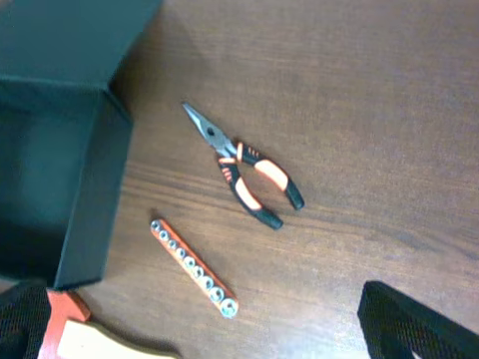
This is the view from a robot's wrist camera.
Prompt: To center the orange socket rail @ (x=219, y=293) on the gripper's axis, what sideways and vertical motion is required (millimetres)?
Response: right: 14, down: 159

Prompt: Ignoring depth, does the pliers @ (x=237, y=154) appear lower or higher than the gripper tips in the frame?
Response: higher

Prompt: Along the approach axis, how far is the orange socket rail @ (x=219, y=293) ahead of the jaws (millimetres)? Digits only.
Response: 165

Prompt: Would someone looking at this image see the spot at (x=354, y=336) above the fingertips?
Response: no

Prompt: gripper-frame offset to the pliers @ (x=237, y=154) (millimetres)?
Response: right: 33, down: 46, forward: 247

